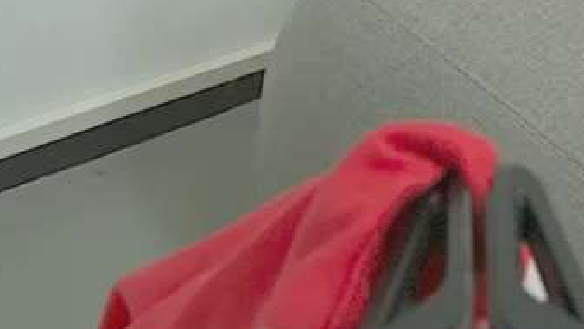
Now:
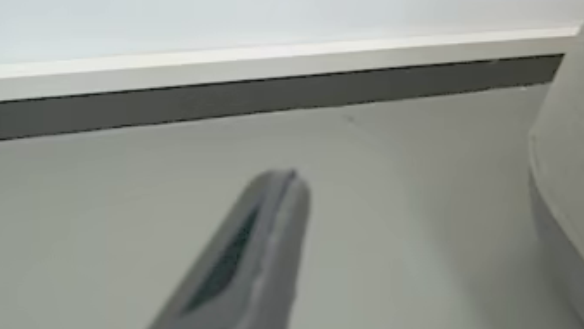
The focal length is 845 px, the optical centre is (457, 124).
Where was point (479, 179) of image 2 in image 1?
[232, 199]
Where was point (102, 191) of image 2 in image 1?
out of view
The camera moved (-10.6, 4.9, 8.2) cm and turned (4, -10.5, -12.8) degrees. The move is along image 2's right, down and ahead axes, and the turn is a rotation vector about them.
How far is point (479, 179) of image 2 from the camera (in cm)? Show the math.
Match in image 1: (232, 199)
Lens distortion: small
Corrected for the turn = (232, 199) rotated by (-4, 10.5, 12.8) degrees = (373, 222)
Parallax in x = 373 - 479 = -106 px
Pixels from centre = 373 - 457 = -84 px
Depth = (focal length × move right - pixels from centre × move ahead) / parallax = (845 × (-10.6) - (-84) × 8.2) / (-106) = (-8957 - (-688.8)) / (-106) = -8268.2 / (-106) = 78.0 cm
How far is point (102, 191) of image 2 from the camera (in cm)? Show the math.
Match in image 1: out of view, so can't triangulate
Depth by eye ≈ 64.4 cm
